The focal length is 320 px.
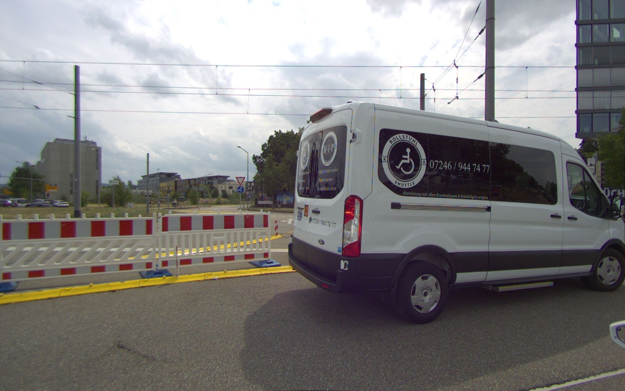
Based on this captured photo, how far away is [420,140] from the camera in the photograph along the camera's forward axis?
3613mm

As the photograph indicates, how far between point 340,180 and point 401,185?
0.77m

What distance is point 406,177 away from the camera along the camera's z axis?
3.45 meters

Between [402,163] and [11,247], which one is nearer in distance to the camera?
[402,163]

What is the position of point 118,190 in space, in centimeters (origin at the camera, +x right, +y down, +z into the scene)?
(-4130, -150, 6728)

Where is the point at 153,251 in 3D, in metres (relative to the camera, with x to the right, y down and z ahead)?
(-3.63, 1.14, 7.19)

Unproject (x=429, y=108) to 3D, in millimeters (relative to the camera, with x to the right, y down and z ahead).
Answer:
(1353, -1016, 3788)

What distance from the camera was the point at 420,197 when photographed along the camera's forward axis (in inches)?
144

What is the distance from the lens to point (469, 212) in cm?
396

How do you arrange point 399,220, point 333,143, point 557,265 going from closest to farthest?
point 333,143 < point 399,220 < point 557,265

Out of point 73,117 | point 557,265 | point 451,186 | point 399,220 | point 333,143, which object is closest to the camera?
point 333,143

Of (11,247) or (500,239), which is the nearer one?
(500,239)

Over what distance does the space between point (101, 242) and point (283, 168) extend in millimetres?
6328

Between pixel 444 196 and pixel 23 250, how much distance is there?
890 cm

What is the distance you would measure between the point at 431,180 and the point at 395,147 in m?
0.67

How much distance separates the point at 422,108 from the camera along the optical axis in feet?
12.3

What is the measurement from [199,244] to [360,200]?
5908mm

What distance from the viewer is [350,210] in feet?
10.9

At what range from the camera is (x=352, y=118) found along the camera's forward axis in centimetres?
336

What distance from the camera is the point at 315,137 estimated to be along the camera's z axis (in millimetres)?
3665

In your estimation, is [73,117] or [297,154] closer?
[297,154]

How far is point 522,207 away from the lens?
433 cm

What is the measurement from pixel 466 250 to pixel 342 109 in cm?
229
